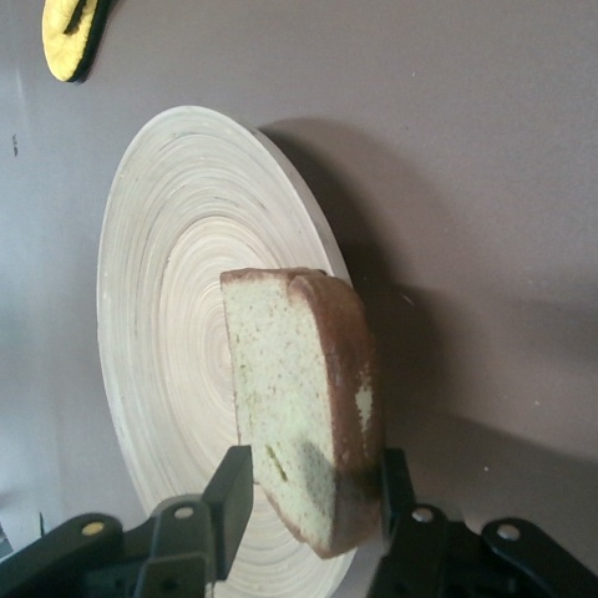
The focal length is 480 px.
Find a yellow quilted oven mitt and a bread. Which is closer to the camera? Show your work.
Yellow quilted oven mitt: pixel (72, 31), depth ≈ 43.8 cm
Bread: pixel (303, 399), depth ≈ 17.7 cm
Depths: 17.7 < 43.8
Answer: bread
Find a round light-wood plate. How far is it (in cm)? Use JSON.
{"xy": [172, 249], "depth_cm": 33.7}
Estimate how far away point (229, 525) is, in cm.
13.4
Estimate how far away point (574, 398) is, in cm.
17.1
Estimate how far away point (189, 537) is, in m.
0.11
